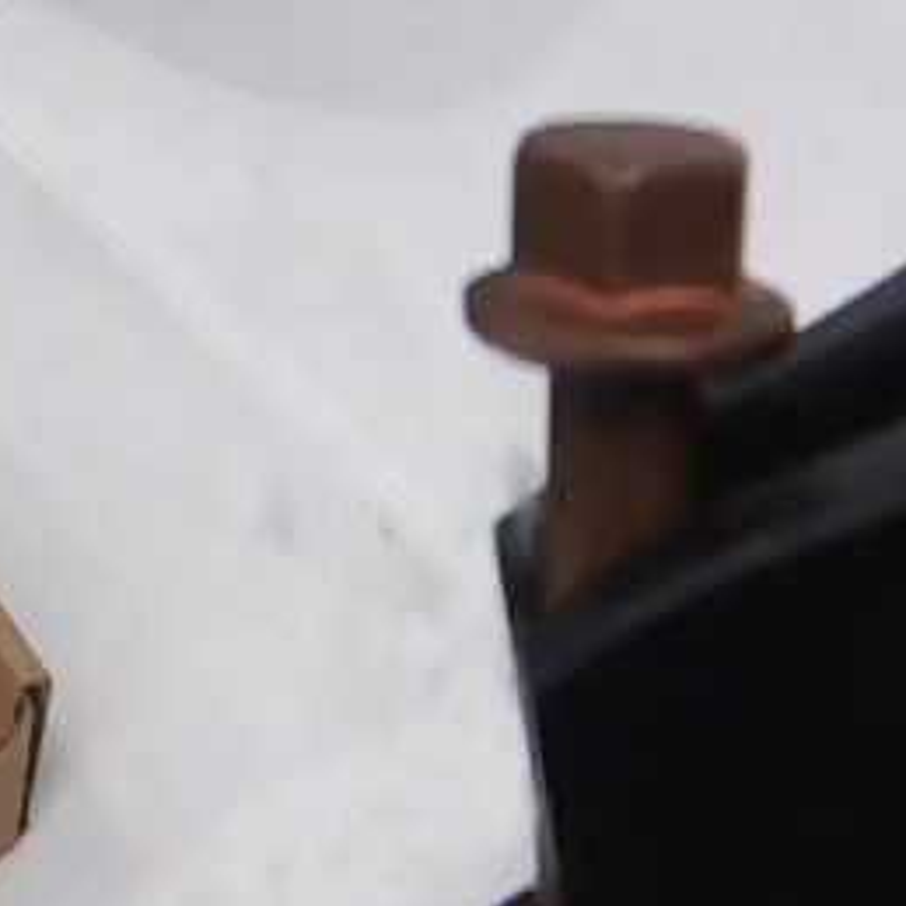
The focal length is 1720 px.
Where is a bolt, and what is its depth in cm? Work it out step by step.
Pixel: (627, 243)
Edges: (574, 123), (686, 513)
Size in pixels = √((686 - 574)² + (513 - 123)²) = 406 px
Actual size ≈ 2.1 cm
Distance from the camera = focal length × actual size / size in pixels = 1720 × 2.1 / 406 = 8.9 cm
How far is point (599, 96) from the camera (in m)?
0.521
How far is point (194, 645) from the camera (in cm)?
36.1
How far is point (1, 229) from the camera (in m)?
0.420
